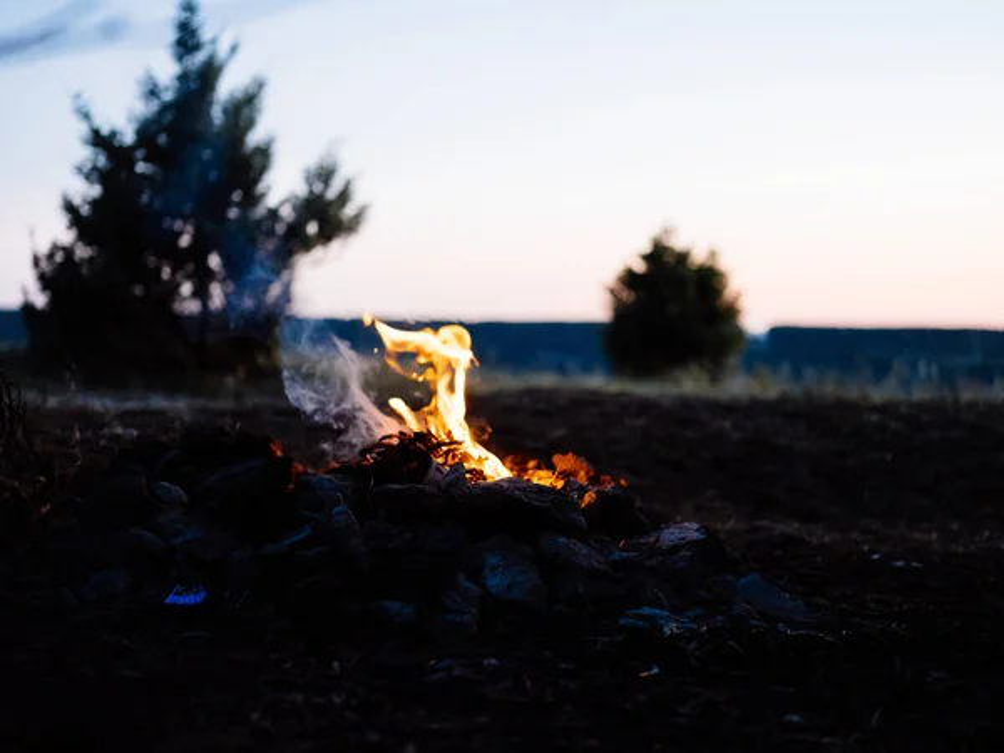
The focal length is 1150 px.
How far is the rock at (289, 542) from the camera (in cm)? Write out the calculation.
Edges: (261, 554), (313, 528)
True span ≈ 31.5 cm
Span in the image = √((313 − 261)² + (554 − 528)²) = 58 px
Depth = focal length × true span / span in the image = 1150 × 31.5 / 58 = 624.6 cm
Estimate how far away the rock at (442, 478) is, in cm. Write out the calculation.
Edges: (423, 480), (467, 480)
True span ≈ 25.7 cm
Span in the image = 467 − 423 = 44 px
Depth = focal length × true span / span in the image = 1150 × 25.7 / 44 = 671.7 cm
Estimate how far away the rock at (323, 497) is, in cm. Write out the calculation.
Edges: (291, 495), (348, 495)
True span ≈ 33.7 cm
Span in the image = 348 − 291 = 57 px
Depth = focal length × true span / span in the image = 1150 × 33.7 / 57 = 679.9 cm
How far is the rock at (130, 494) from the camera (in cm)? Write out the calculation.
Edges: (105, 499), (154, 499)
True span ≈ 29.2 cm
Span in the image = 154 − 105 = 49 px
Depth = focal length × true span / span in the image = 1150 × 29.2 / 49 = 685.3 cm
